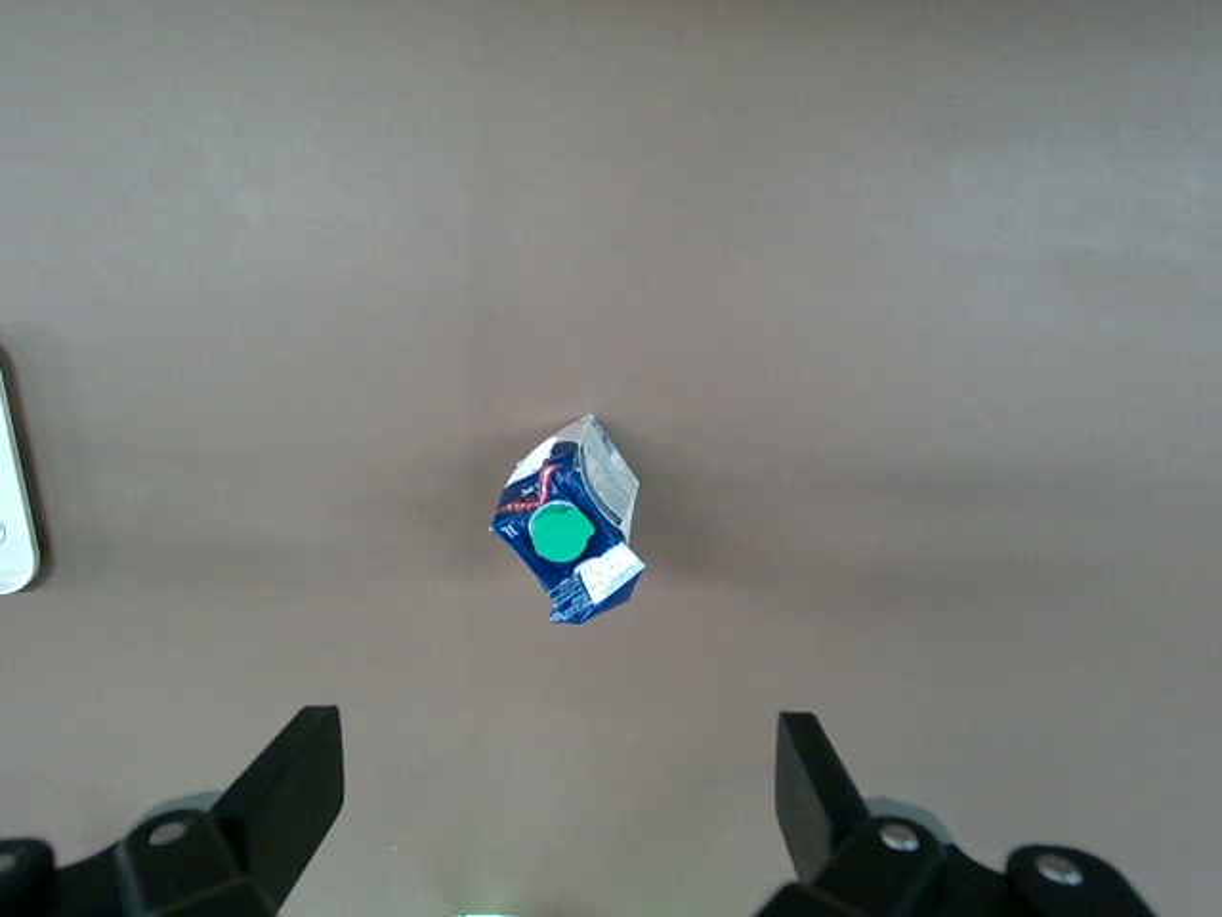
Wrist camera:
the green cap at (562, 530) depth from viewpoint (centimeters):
39.7
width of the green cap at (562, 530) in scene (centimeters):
3.2
